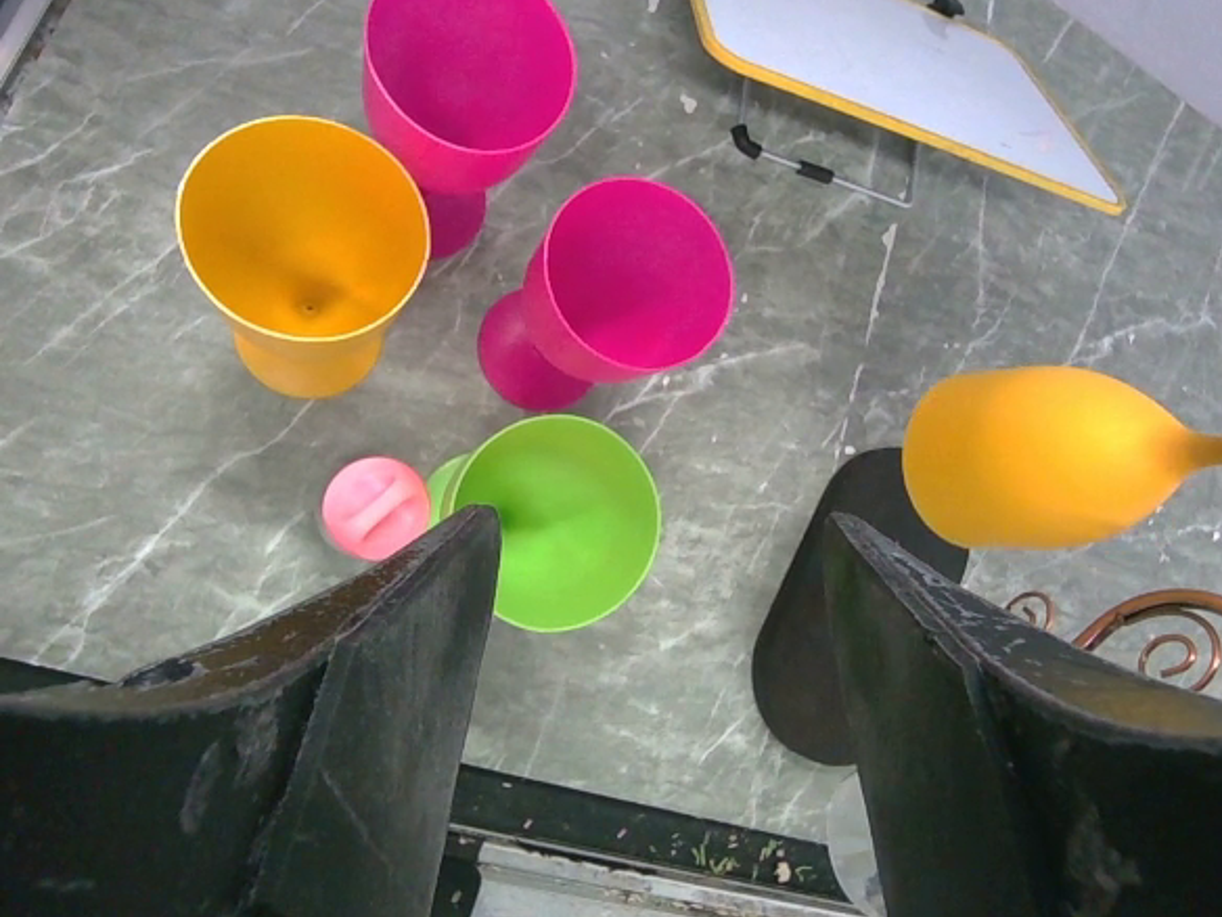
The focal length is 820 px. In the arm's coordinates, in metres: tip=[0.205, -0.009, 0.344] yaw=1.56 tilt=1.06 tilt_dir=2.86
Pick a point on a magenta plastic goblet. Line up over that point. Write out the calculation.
Magenta plastic goblet: pixel (471, 61)
Spot straight below the gripper: (425, 527)
Offset right in the image ≈ -0.002 m
Offset up in the image ≈ 0.211 m
Image right, in the arm's axes = (cos(yaw), sin(yaw)) = (cos(1.56), sin(1.56)) = (0.011, 1.000)
Image up, in the arm's axes = (-sin(yaw), cos(yaw)) = (-1.000, 0.011)
Move = offset right * image right + offset up * image up = -0.002 * (0.011, 1.000) + 0.211 * (-1.000, 0.011) = (-0.211, 0.000) m
Goal = tip + move = (0.205, -0.009) + (-0.211, 0.000) = (-0.006, -0.009) m
Distance to move = sqrt((-0.211)^2 + 0.000^2) = 0.211 m
Lined up to begin with (within 0.02 m)? 0.211 >= 0.02, so no
